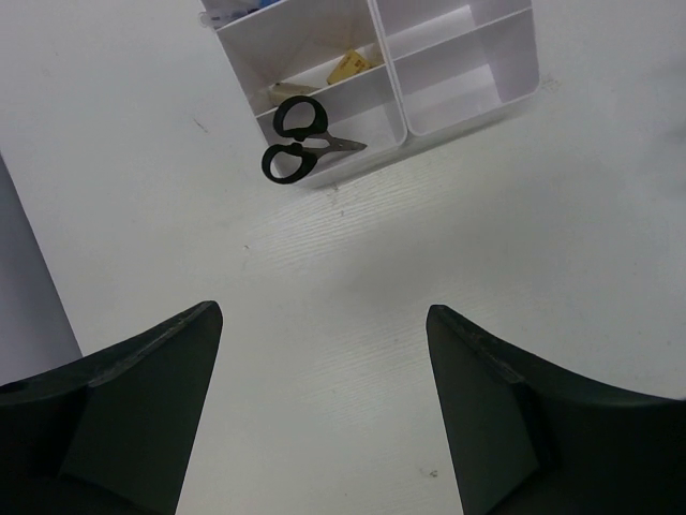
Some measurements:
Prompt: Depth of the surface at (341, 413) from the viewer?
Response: It's about 39 cm away.

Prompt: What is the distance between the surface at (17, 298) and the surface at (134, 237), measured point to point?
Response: Around 13 cm.

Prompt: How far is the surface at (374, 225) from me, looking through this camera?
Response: Maybe 37 cm.

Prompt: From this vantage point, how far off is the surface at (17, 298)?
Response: Maybe 40 cm.

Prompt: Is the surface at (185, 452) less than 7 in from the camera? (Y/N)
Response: Y.

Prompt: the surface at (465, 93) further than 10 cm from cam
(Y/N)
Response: Y.

